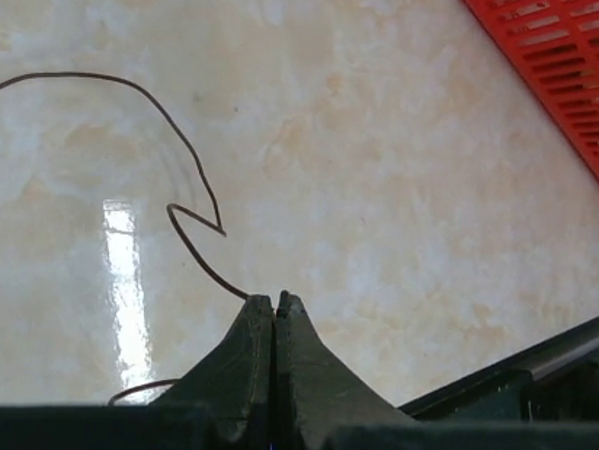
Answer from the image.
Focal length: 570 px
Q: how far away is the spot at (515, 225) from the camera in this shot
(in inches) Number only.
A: 18.4
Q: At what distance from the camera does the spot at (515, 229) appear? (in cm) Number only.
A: 46.8
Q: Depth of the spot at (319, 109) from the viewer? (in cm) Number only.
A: 33.2
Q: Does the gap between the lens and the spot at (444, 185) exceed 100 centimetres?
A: No.
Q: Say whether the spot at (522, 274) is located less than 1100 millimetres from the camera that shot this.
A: Yes.
